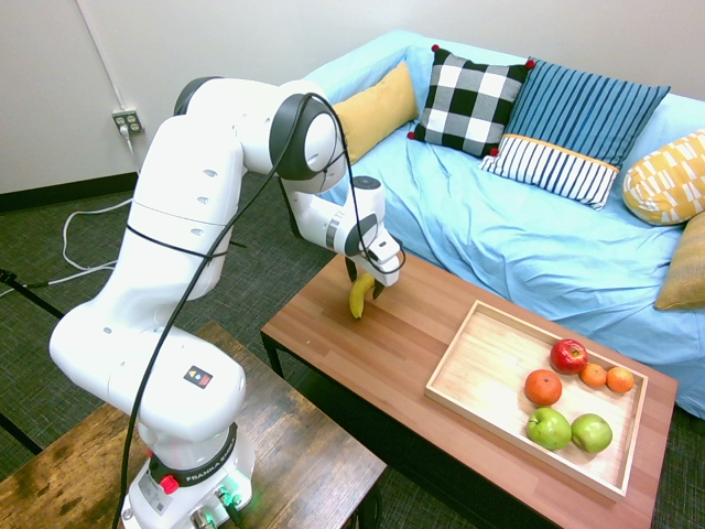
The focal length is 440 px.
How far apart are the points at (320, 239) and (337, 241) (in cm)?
4.3
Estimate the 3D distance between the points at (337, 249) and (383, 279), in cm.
18.7
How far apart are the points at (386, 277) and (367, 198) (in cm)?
21.3
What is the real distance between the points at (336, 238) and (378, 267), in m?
0.188
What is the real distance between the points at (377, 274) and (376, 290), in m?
0.072
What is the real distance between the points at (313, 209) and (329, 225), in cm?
4.9
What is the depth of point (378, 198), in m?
0.947
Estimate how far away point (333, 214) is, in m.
0.929
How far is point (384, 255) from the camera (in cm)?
101.7
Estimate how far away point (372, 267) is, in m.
1.084
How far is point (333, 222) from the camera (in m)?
0.920
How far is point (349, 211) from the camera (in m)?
0.925
